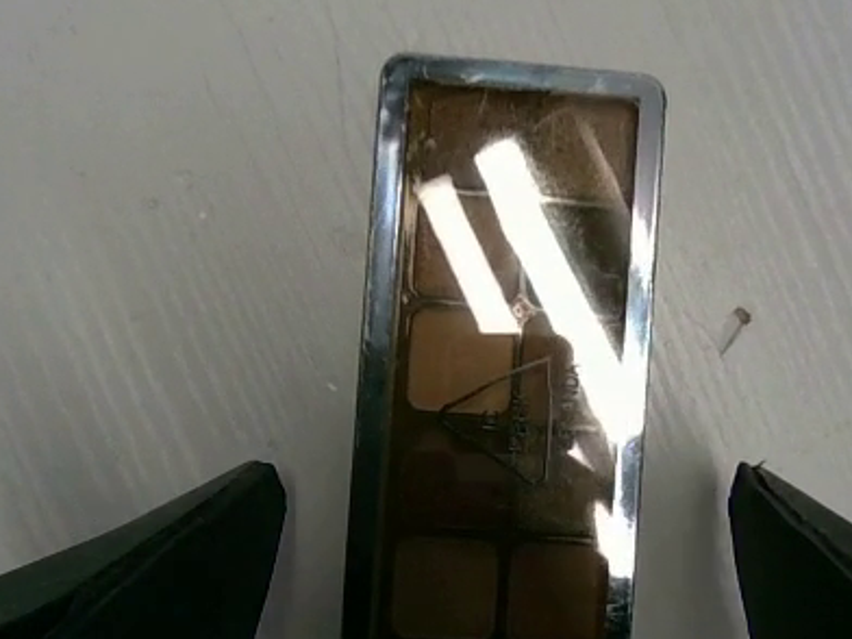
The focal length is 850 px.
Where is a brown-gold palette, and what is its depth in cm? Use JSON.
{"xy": [518, 172], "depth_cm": 15.8}
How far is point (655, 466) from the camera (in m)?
0.164
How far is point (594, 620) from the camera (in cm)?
15.7
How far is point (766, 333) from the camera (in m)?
0.166
